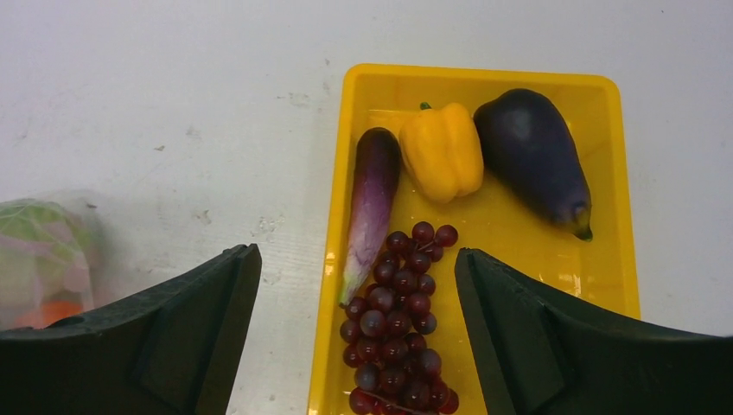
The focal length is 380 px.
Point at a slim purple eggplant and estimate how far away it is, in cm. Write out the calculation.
Pixel: (378, 166)
Edges: (364, 280), (381, 128)
Size in pixels = sqrt((381 - 364)^2 + (280 - 128)^2) = 153 px
Real size: about 14.3 cm
Depth = focal length * real size / size in pixels = 380 * 14.3 / 153 = 35.5 cm
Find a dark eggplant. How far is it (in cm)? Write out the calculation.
Pixel: (527, 144)
Edges: (508, 90), (553, 223)
Size in pixels = sqrt((553 - 508)^2 + (223 - 90)^2) = 140 px
Real size: about 12.3 cm
Depth = focal length * real size / size in pixels = 380 * 12.3 / 140 = 33.4 cm
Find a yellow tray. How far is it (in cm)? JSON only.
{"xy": [586, 268], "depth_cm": 34.0}
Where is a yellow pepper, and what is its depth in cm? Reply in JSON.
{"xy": [438, 136], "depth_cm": 31.8}
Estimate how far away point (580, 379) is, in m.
0.066
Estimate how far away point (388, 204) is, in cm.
32.9
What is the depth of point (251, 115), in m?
0.409
